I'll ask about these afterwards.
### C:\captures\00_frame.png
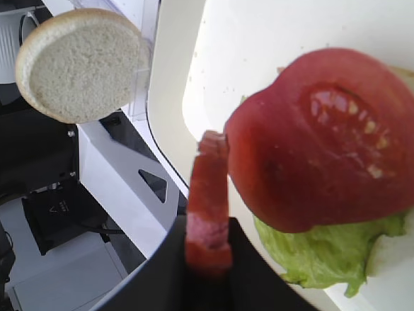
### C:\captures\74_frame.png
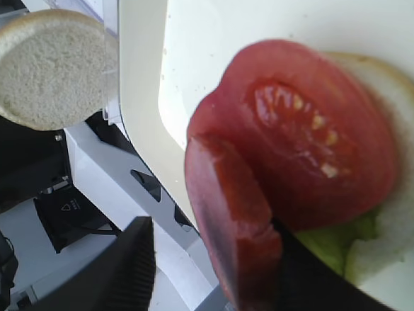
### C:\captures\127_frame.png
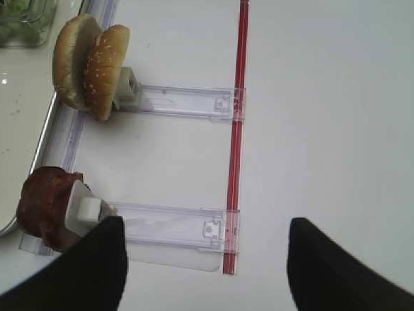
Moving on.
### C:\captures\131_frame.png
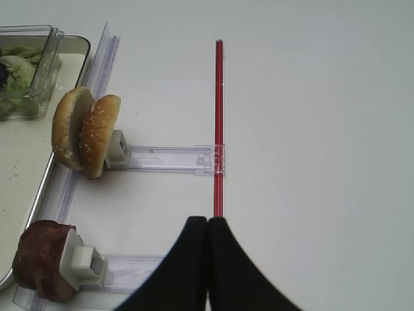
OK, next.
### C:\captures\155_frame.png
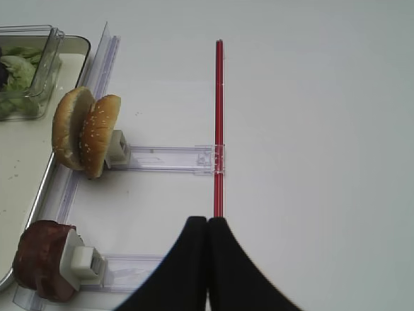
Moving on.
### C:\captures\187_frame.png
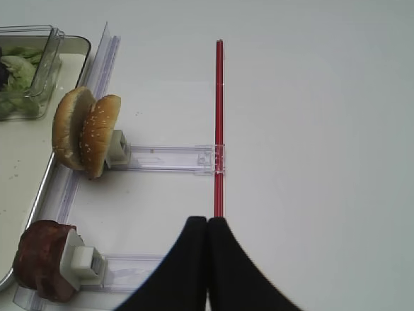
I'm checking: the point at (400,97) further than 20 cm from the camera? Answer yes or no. yes
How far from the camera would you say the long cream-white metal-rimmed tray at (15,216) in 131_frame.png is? 36.7 cm
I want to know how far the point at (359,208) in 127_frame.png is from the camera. 32.5 cm
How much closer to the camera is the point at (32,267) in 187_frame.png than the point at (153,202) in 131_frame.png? 9.5 cm
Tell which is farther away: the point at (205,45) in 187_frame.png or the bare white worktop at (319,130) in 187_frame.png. the point at (205,45) in 187_frame.png
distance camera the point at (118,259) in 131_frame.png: 34.2 cm
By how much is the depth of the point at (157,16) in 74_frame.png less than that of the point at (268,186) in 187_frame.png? 20.0 cm
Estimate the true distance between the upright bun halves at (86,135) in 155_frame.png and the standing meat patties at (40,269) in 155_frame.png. 12.5 cm
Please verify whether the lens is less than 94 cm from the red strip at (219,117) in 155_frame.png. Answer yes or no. yes
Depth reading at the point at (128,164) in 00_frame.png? 40.9 cm
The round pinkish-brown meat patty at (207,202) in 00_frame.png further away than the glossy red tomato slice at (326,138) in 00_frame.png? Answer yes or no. no
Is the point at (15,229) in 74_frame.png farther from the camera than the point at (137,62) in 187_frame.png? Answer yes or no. yes
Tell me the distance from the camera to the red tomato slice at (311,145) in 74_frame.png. 10.2 cm
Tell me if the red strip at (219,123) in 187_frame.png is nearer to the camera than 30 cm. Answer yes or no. no
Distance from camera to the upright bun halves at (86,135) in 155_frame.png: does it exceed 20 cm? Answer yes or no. yes
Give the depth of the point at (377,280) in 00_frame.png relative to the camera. 16.0 cm
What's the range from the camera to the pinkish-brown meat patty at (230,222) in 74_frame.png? 9.1 cm
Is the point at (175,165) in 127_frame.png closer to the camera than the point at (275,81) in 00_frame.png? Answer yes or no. no
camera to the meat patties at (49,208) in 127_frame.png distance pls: 25.9 cm
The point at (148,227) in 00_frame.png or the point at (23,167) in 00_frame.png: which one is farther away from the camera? the point at (148,227) in 00_frame.png
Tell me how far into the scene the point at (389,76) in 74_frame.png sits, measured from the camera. 9.7 cm
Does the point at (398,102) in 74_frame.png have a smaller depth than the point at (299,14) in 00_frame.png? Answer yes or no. yes
